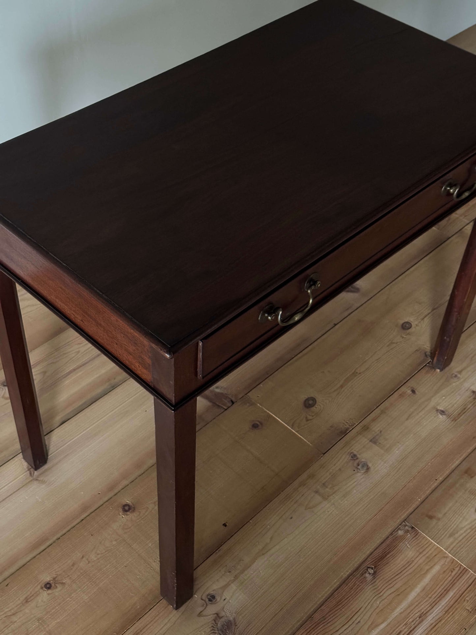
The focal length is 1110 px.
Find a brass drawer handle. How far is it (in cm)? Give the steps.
Location: (296, 316)
Edges: (260, 321), (320, 284)
Size in pixels = sqrt((320 - 260)^2 + (321 - 284)^2) = 70 px
True size: about 10.5 cm
Depth = focal length * true size / size in pixels = 1110 * 10.5 / 70 = 166.5 cm
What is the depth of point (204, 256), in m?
1.623
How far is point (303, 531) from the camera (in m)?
2.091
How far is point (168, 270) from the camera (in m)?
1.598
